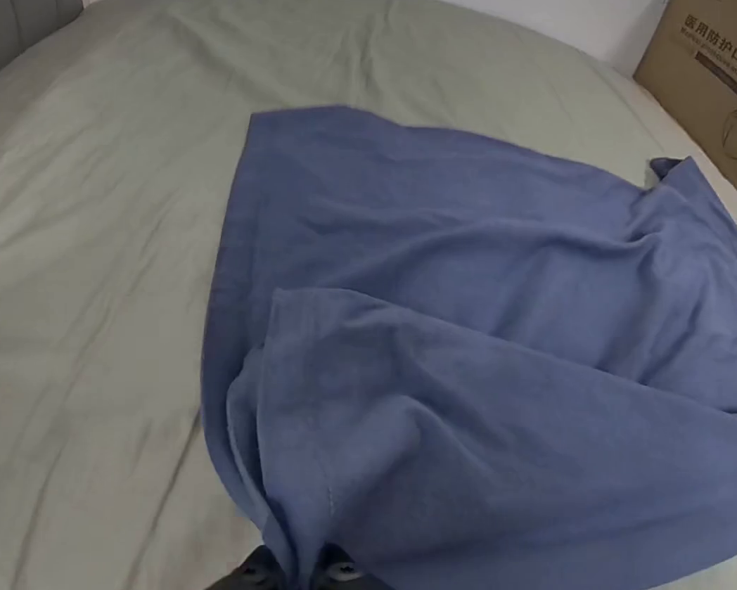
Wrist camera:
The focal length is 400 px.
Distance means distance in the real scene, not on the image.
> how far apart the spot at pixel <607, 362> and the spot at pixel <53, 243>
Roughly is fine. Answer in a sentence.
I get 35 cm.
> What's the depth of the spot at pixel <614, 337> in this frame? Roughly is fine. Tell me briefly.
About 24 cm from the camera.
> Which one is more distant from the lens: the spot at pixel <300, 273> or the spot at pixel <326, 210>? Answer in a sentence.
My answer is the spot at pixel <326, 210>.
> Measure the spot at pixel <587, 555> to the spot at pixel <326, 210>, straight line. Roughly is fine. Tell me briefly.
About 23 cm.
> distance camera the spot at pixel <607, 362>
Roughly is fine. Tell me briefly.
Somewhere near 22 cm.
